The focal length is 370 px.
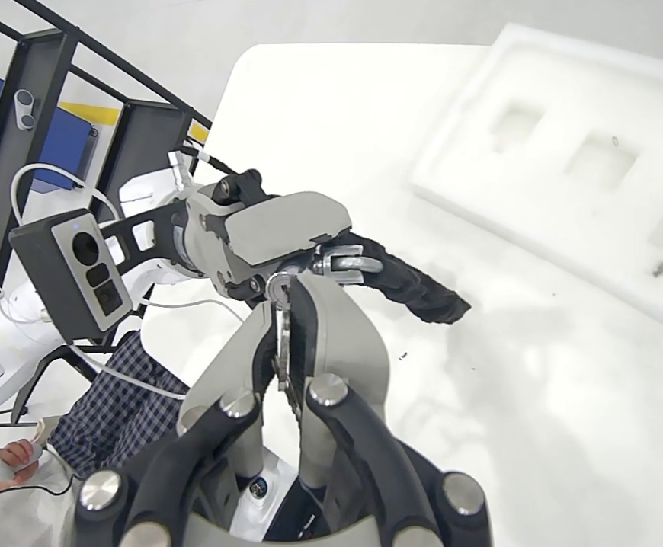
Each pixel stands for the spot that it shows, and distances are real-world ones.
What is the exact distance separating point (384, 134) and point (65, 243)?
0.435 m

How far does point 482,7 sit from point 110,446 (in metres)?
1.672

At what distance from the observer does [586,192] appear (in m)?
0.376

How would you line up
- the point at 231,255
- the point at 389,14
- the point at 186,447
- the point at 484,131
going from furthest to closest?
the point at 389,14
the point at 484,131
the point at 231,255
the point at 186,447

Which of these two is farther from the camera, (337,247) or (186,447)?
(337,247)

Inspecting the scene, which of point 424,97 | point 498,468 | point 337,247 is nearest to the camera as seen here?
point 337,247

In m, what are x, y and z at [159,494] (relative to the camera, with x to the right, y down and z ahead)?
(-0.030, 0.039, 0.057)

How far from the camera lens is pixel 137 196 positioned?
1.052 ft

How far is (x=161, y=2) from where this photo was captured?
6.724 feet

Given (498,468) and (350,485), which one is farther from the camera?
(498,468)

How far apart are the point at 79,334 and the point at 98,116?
240.0 cm

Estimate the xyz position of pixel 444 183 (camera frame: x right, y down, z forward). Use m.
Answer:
(0.126, -0.103, 0.431)

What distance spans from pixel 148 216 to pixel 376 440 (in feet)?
0.816

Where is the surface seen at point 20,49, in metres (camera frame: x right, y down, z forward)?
(-0.823, -0.601, 0.874)

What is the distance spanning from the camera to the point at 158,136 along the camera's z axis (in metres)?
1.091

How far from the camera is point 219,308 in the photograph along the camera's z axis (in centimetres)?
59.8

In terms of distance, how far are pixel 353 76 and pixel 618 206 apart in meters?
0.382

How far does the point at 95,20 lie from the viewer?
2399 mm

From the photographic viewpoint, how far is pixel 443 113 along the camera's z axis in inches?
18.98

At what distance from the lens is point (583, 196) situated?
1.235 ft

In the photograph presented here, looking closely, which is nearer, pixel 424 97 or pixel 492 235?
pixel 492 235

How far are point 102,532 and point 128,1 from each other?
310.1cm

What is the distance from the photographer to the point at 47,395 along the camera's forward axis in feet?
5.951
